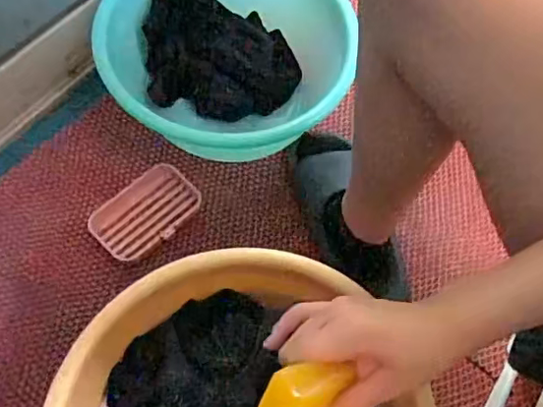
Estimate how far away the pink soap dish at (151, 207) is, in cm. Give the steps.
Opposite edges: (102, 247), (189, 181)
Physical size ≈ 14.4 cm
Size in the image = sqrt((189 - 102)^2 + (247 - 181)^2) = 109 px
Focal length ≈ 560 px
Depth = focal length * physical size / size in the image = 560 * 14.4 / 109 = 74.0 cm
